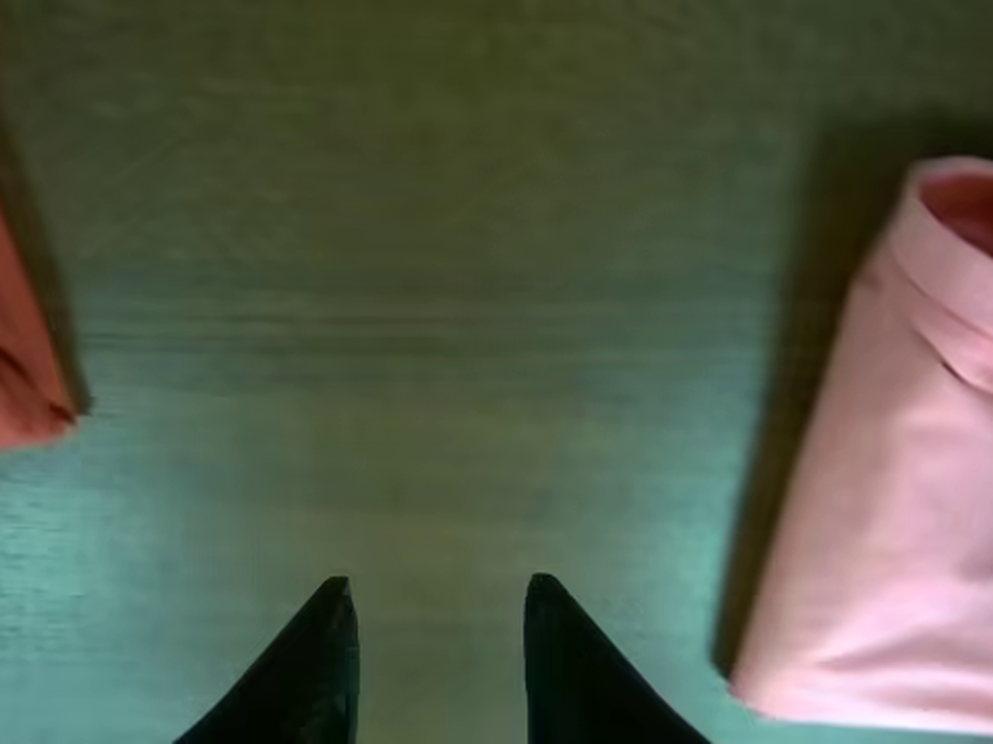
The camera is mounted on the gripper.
- distance from fingertips to the pink cloth at (929, 623) in centimeters?
- ~23.6cm.
